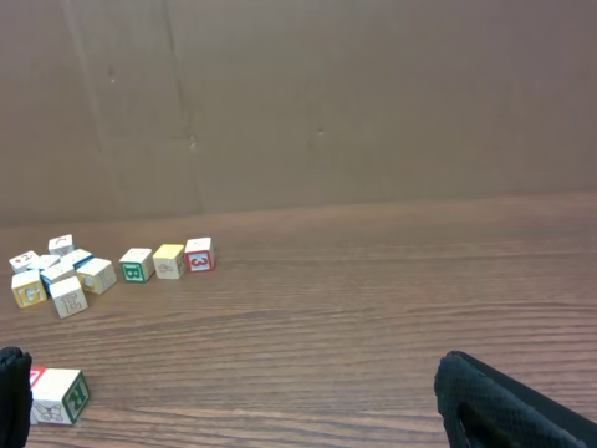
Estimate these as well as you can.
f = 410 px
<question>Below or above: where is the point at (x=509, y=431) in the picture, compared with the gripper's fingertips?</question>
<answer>below</answer>
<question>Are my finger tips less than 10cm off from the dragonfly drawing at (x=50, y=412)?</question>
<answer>nope</answer>
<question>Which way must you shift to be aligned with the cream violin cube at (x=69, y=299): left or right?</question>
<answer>left</answer>
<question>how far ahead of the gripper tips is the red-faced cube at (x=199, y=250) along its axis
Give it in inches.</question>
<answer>14</answer>
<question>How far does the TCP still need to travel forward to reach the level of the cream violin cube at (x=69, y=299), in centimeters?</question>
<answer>29</answer>
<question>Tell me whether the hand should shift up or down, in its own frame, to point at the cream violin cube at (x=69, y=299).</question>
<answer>down</answer>
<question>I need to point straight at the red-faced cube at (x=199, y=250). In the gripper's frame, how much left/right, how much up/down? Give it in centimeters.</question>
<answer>left by 6, down by 16</answer>
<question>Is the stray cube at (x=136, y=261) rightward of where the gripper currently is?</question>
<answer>nope</answer>
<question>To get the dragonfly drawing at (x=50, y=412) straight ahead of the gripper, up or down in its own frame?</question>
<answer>down</answer>
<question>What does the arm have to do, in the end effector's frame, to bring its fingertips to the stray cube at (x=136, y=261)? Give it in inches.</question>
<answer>left by 5, down by 7, forward by 13</answer>
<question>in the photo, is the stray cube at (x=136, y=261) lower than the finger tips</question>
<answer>nope</answer>
